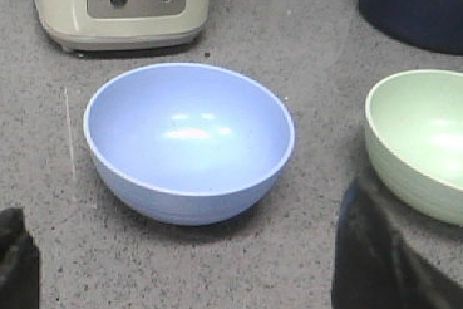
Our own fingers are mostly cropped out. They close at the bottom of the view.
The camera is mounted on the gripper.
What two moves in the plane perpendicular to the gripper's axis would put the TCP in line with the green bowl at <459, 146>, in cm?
right 20.0; down 10.9
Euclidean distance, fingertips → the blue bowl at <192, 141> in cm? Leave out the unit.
33.4
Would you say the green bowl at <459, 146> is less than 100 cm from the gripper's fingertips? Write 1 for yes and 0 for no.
1
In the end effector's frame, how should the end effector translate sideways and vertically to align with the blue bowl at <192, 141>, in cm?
left 0.1; down 9.9
